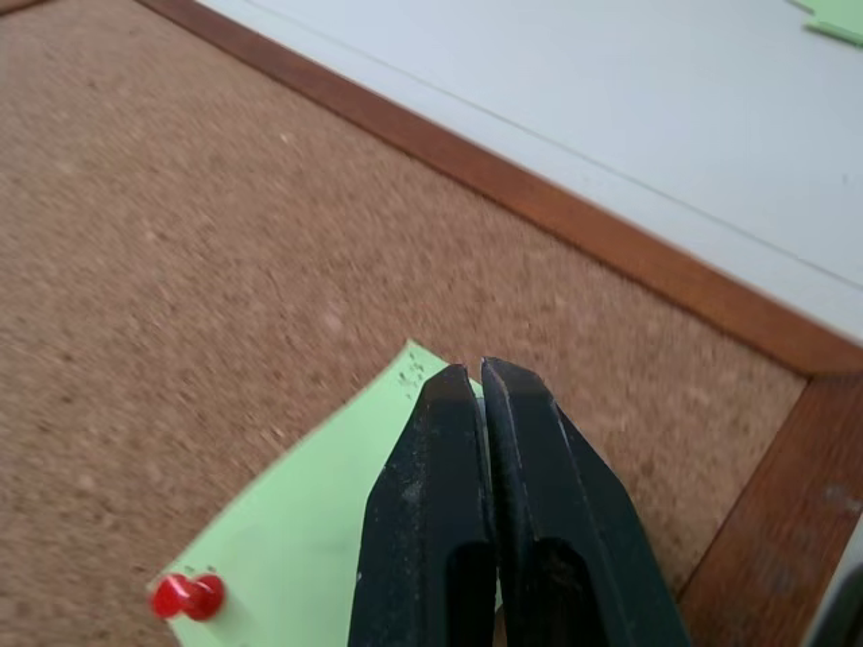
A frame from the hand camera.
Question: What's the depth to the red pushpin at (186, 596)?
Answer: I'd estimate 9.4 cm.

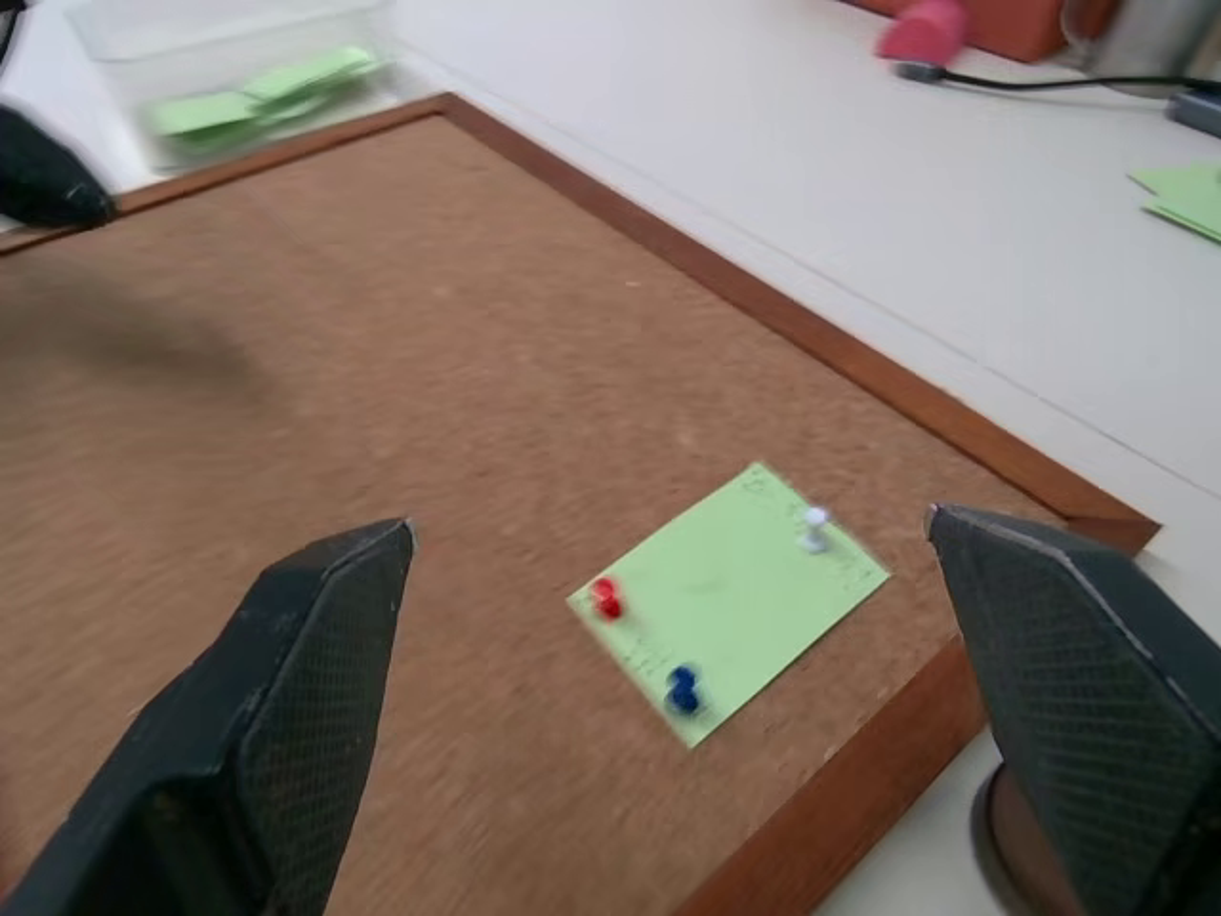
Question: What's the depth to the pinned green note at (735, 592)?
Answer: I'd estimate 20.1 cm.

